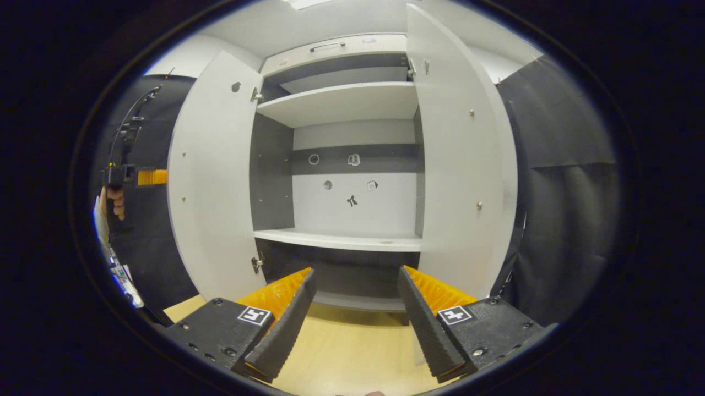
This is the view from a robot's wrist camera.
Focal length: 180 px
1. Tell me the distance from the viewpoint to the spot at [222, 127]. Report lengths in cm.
I'd say 30.8 centimeters.
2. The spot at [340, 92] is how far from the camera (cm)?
Around 36.9 centimeters.
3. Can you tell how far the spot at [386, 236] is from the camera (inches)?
20.9 inches or so.
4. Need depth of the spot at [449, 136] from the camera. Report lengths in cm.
The camera is 18.2 centimeters from the spot at [449, 136].
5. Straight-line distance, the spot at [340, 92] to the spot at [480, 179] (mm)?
They're about 414 millimeters apart.
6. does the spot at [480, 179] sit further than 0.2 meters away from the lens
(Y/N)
N
